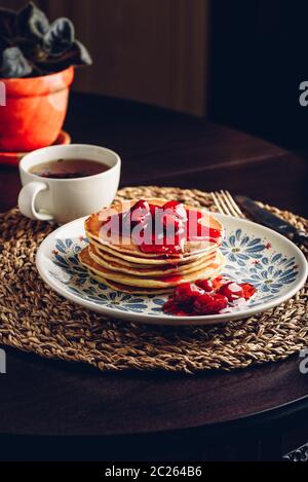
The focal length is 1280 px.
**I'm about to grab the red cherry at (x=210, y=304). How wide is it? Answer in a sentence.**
The span of the red cherry at (x=210, y=304) from edge to edge is 2 centimetres.

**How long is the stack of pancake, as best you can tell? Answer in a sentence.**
The actual length of the stack of pancake is close to 13 centimetres.

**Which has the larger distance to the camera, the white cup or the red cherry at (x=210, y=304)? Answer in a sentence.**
Between the white cup and the red cherry at (x=210, y=304), the more distant from the lens is the white cup.

